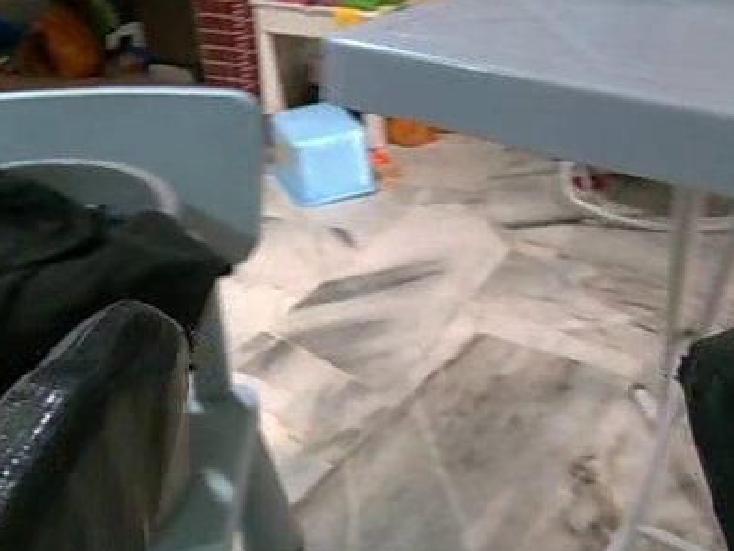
1. Distance from the spot at pixel (312, 447) to the spot at pixel (615, 482), in centimeters? Tell me briefly.
Looks like 48.5cm.
2. Figure out whether the spot at pixel (469, 335) or the spot at pixel (154, 443) is nearer the camera. Tell me briefly.
Pretty sure it's the spot at pixel (154, 443).
3. From where this photo was taken, how far away is the spot at pixel (656, 159), in centimeters? Tell me briefly.
That's 39.9cm.
